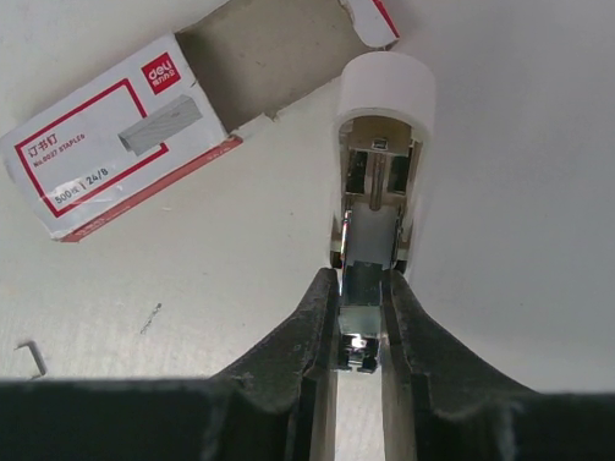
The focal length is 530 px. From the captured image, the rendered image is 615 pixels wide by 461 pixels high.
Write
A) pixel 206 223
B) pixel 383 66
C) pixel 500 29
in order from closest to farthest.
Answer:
1. pixel 383 66
2. pixel 500 29
3. pixel 206 223

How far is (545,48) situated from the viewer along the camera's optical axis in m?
0.16

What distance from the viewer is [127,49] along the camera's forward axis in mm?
181

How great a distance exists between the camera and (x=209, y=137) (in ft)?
0.55

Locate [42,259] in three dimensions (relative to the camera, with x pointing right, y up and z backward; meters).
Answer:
(-0.092, -0.010, -0.195)

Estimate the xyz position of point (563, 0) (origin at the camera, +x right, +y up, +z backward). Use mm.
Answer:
(82, 74, -158)

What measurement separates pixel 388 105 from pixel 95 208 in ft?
0.36

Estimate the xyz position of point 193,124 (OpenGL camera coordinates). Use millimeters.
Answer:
(-34, 33, -166)

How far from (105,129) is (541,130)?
0.14 meters

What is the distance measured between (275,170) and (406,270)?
5.5cm

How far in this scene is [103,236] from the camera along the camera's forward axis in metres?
0.19

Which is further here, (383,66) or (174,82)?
(174,82)

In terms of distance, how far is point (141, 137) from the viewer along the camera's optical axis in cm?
16.8

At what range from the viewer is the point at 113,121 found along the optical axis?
169mm

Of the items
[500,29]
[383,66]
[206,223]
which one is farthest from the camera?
[206,223]

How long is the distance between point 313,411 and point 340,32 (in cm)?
13.1

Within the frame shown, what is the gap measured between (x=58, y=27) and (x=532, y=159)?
164mm

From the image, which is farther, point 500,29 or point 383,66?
point 500,29

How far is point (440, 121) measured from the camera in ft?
0.55

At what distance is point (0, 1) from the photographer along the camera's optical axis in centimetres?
18.5

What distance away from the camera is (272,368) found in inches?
3.23

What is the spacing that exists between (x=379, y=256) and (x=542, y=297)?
0.06m
